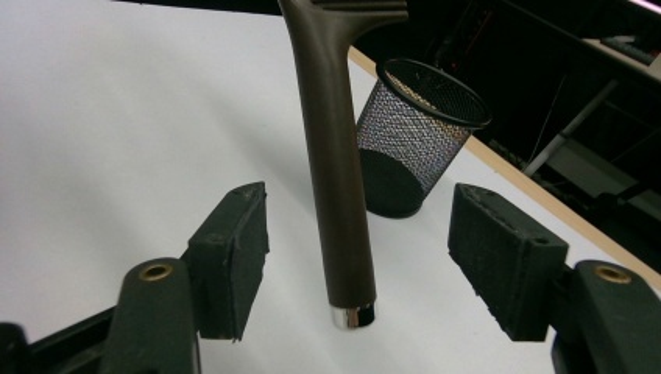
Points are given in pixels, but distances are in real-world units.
Euclidean distance the spot at pixel [558, 184] to the spot at pixel [505, 229]:
185.6 centimetres
Euclidean distance the spot at pixel [583, 223] to the spot at pixel [638, 53]:
85.6 centimetres
Euclidean distance the spot at pixel [653, 259] to the spot at pixel [420, 356]:
94.7 centimetres
the spot at pixel [583, 223] vs the spot at pixel [653, 259] nearer:
the spot at pixel [583, 223]
z offset the spot at pixel [558, 184] from the spot at pixel [638, 53]:
66.8 centimetres
the spot at pixel [420, 356] rearward offset from the spot at pixel [505, 229]:
12.2 centimetres
sensor-to-spot at pixel [533, 175] distance:
174.7 centimetres
